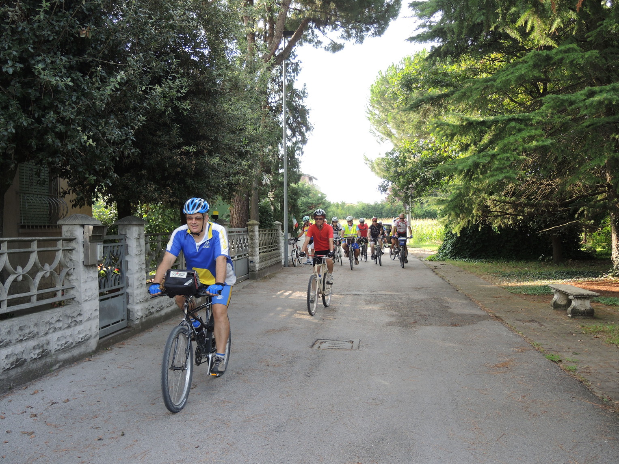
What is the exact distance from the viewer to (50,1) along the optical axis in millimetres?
6281

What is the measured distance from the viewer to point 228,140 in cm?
1026

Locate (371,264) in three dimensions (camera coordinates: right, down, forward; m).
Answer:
(2.69, 1.44, 22.54)

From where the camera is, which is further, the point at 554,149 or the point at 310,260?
the point at 310,260

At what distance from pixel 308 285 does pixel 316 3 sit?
15723 millimetres

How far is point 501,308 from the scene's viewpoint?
10497 millimetres

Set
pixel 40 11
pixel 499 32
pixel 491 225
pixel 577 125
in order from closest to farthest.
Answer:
pixel 40 11 < pixel 577 125 < pixel 499 32 < pixel 491 225

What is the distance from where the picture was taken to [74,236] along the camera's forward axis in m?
6.71

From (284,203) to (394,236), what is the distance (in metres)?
5.38

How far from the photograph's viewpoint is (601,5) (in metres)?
12.1

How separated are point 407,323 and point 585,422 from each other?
468cm

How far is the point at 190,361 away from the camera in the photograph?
4.97m

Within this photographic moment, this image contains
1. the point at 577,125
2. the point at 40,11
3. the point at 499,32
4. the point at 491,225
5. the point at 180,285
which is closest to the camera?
the point at 180,285

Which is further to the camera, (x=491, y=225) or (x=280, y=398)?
(x=491, y=225)

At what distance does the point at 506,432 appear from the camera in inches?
165

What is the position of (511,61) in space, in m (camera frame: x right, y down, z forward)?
(5.09, -4.29, 13.19)

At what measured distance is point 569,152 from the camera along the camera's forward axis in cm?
1148

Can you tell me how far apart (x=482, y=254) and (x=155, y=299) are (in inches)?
721

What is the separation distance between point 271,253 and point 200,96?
37.9 ft

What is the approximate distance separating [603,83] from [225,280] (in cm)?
1050

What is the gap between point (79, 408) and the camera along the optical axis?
479 centimetres

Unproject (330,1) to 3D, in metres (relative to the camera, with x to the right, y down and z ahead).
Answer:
(0.85, -9.38, 21.28)

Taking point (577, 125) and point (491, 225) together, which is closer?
point (577, 125)
